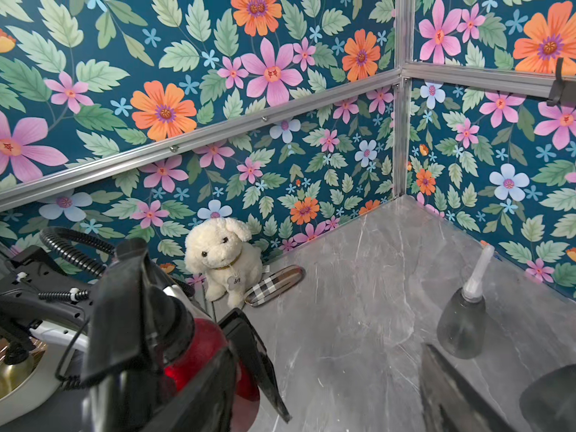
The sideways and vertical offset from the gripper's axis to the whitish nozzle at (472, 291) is 25.3 cm right and 20.4 cm down.
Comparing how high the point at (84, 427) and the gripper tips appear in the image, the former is lower.
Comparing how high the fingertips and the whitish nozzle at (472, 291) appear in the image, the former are lower.
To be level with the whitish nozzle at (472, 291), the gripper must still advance 26.3 cm.
